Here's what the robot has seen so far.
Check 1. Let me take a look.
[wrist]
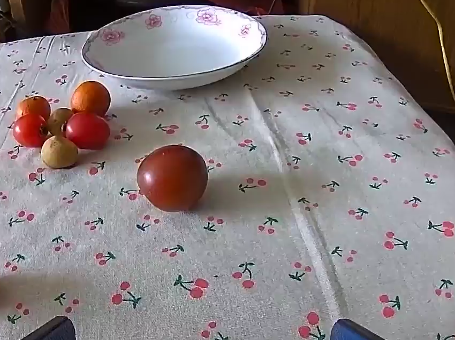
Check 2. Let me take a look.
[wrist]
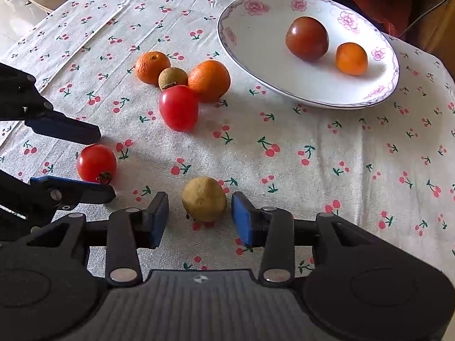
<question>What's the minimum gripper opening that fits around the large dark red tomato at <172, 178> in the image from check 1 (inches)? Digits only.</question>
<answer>1.7</answer>
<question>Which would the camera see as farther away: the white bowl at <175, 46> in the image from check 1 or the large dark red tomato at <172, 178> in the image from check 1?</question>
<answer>white bowl</answer>
